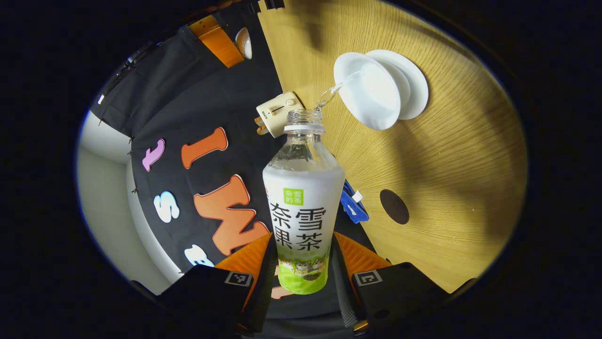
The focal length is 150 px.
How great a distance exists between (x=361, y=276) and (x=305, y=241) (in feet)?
0.162

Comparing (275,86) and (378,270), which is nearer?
(378,270)

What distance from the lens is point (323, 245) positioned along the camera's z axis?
0.342ft

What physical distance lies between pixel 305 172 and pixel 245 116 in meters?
0.718

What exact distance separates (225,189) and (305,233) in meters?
0.748

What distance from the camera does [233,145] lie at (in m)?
0.693

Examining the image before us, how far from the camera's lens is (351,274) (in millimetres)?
72

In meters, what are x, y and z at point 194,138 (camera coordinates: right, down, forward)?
(-0.566, -0.205, 0.645)

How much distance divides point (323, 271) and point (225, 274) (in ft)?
0.308

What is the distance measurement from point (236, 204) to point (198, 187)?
0.252 meters

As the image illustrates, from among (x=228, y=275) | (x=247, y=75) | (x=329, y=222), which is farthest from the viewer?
(x=247, y=75)

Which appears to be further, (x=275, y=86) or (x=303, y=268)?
(x=275, y=86)

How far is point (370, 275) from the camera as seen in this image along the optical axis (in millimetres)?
62

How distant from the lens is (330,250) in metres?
0.116

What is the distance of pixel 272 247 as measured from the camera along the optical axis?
112 mm

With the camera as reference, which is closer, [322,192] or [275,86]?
[322,192]

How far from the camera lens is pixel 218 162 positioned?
2.289ft

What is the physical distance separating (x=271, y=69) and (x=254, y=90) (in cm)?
16.9

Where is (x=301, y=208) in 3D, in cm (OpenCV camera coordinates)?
(0.1, 2.6, 9.0)

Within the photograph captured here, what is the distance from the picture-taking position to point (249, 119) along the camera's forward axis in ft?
2.225

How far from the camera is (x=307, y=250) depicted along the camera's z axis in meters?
0.100

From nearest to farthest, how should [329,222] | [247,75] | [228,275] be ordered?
[228,275]
[329,222]
[247,75]

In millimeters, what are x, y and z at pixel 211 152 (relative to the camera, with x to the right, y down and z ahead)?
(-458, -115, 682)
